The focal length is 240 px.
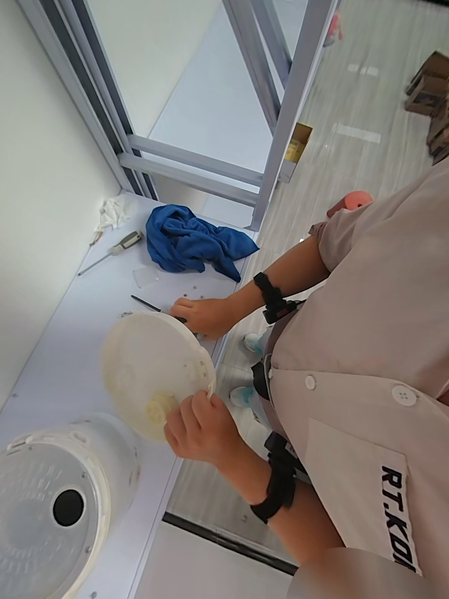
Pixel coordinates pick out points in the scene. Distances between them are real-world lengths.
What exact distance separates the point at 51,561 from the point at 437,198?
59.6cm

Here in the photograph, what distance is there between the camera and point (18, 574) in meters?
0.309

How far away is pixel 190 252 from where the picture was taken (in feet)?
1.841

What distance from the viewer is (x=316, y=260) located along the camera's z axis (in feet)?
1.532

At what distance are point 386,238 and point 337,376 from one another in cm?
15.1

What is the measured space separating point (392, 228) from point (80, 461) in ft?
1.598

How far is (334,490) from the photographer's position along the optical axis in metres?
0.238

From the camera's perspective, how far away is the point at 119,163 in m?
0.586

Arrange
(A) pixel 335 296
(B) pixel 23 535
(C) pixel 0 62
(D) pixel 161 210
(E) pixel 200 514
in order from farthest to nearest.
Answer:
(E) pixel 200 514 > (D) pixel 161 210 > (C) pixel 0 62 > (B) pixel 23 535 > (A) pixel 335 296

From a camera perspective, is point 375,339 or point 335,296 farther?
point 335,296

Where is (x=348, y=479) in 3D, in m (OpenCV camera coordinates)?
(0.109, 0.159, 0.220)

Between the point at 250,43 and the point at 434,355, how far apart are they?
1.291 feet

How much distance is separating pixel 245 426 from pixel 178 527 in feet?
1.846

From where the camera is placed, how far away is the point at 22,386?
0.547 meters

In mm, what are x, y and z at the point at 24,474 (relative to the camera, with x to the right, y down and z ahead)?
(-276, 239, 335)

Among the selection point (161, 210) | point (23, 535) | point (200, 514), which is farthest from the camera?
point (200, 514)

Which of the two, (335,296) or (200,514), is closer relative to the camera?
(335,296)

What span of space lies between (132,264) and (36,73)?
37.5 centimetres

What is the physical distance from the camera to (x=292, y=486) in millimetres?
356

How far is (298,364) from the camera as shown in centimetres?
32.8

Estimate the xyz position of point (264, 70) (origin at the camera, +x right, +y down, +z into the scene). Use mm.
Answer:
(53, -315, 320)

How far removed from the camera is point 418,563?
0.544 ft

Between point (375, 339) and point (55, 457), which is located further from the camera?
point (55, 457)
